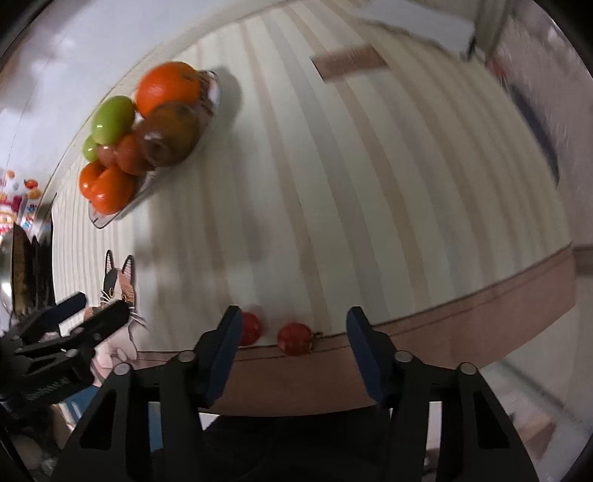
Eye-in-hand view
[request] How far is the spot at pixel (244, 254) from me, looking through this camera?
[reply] ~19.6 cm
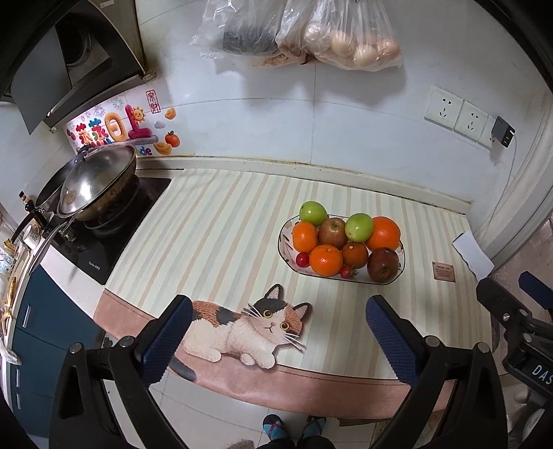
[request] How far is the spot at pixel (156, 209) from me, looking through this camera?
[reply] ~55.3 cm
